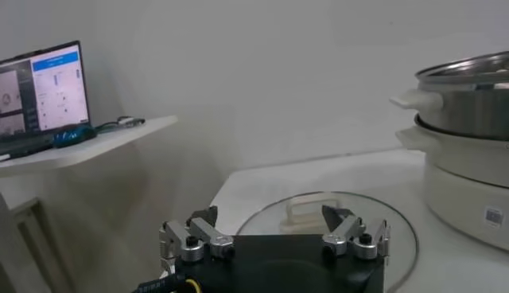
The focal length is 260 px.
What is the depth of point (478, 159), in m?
0.307
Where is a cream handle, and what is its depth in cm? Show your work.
Position in the image: (419, 99)
Opposite edges: (396, 96), (443, 104)
Size in pixels = √((443 - 396)² + (104 - 96)²) = 48 px
Physical size ≈ 6.7 cm
Depth = focal length × physical size / size in pixels = 260 × 6.7 / 48 = 36.3 cm
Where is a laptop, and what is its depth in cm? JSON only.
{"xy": [43, 88], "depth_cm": 74.1}
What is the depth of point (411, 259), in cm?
34.1
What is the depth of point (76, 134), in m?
0.490
